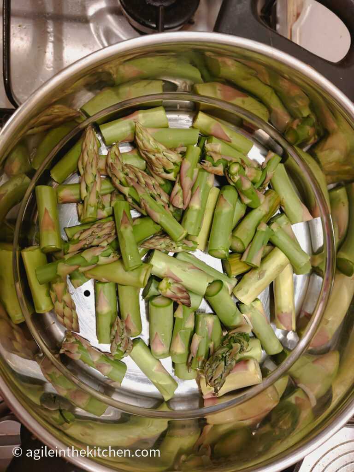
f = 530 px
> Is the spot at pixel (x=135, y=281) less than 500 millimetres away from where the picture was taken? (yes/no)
yes
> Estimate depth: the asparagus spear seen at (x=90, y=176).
~274 millimetres
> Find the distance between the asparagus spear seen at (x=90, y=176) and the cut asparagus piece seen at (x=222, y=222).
~74 millimetres
